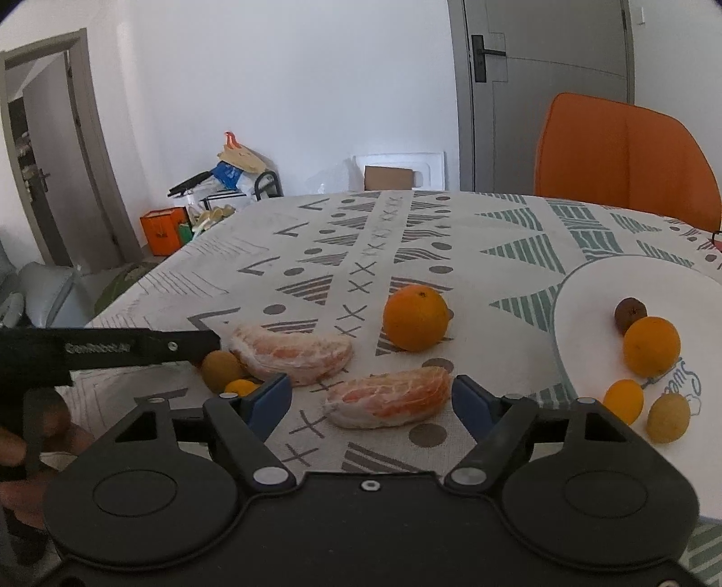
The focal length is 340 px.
**Can you tell if pixel 496,414 is closer to the camera than pixel 625,138?**
Yes.

**Pixel 625,241 or pixel 531,372: which one is nearer the camera?**
Pixel 531,372.

**How far is pixel 439,80 from me, looking through this camera? Answer in cm.**
130.6 cm.

**Any idea how far pixel 531,372 is from pixel 439,80? Answer in cm.**
156.2 cm.

